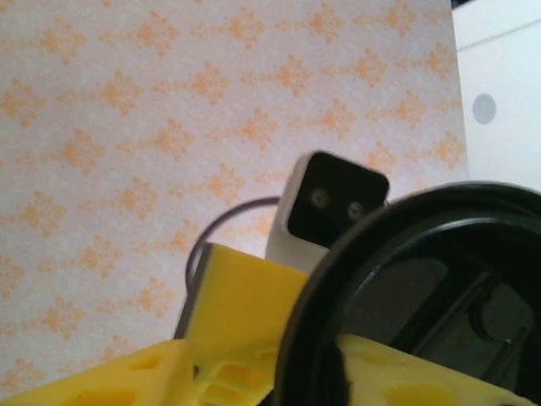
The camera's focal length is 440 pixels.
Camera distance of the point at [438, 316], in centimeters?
Approximately 12 centimeters
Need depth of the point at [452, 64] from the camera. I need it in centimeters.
Approximately 71 centimeters
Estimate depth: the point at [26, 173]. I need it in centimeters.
Approximately 54 centimeters
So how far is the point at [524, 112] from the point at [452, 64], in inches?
Approximately 45 inches
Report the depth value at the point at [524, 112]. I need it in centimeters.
Approximately 165 centimeters
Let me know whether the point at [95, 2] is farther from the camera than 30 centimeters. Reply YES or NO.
YES
